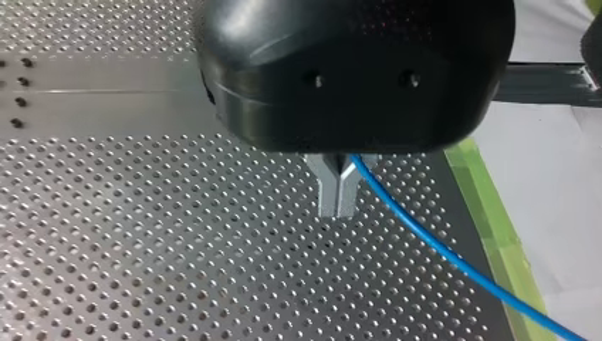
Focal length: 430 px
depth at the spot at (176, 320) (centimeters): 41.3
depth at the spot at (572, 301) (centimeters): 49.7
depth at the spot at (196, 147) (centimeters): 50.8
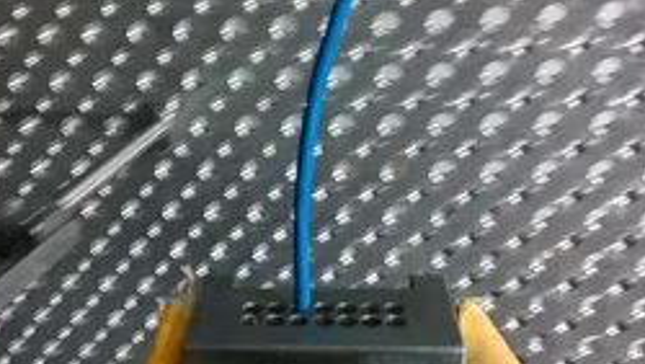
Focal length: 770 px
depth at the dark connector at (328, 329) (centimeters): 11.5
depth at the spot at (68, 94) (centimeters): 33.6
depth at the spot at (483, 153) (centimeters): 31.0
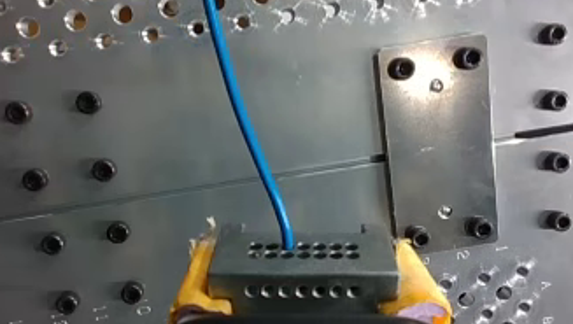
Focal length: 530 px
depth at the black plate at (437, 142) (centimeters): 24.7
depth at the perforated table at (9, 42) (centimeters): 23.0
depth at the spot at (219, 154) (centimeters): 24.5
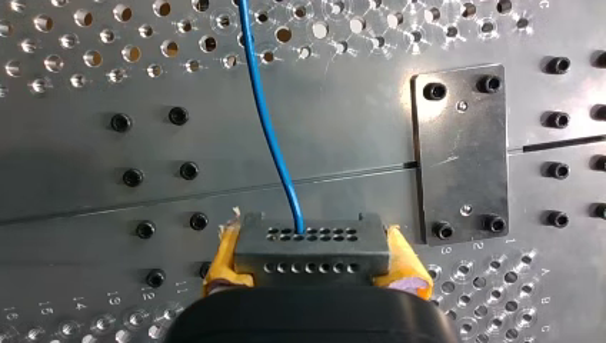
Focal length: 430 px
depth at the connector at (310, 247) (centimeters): 11.5
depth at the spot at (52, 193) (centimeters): 23.8
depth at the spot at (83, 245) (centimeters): 24.6
